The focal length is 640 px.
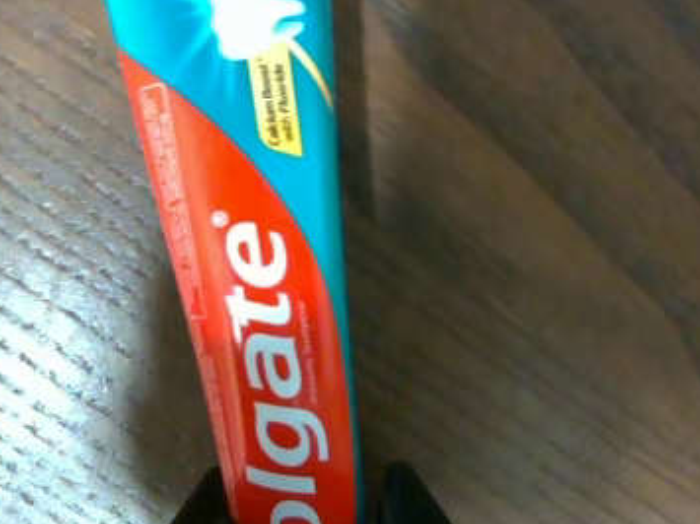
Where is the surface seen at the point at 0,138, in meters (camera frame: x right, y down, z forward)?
(-0.048, -0.017, 0.084)

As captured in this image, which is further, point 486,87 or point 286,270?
point 486,87

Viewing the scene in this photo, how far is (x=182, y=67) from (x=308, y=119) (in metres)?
0.014

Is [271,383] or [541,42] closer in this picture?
[271,383]

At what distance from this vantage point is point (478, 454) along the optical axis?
10.2 centimetres

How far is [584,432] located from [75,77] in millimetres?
93

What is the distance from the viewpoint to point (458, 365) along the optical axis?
0.327 ft

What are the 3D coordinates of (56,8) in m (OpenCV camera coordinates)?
(-0.039, -0.034, 0.083)

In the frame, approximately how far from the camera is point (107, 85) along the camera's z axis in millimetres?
85

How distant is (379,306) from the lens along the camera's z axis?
3.79 inches

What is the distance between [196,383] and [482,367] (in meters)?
0.043

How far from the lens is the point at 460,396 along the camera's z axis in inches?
3.95

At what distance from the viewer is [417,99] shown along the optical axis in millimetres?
93

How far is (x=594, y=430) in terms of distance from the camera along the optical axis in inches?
4.12

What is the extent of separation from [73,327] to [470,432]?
0.062m

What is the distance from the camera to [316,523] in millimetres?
77

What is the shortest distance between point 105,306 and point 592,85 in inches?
3.04

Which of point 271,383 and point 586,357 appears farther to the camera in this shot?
point 586,357

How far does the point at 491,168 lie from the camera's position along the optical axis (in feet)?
0.315

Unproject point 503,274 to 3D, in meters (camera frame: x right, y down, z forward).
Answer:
(0.023, 0.002, 0.099)

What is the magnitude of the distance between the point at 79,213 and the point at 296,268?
3.7 cm
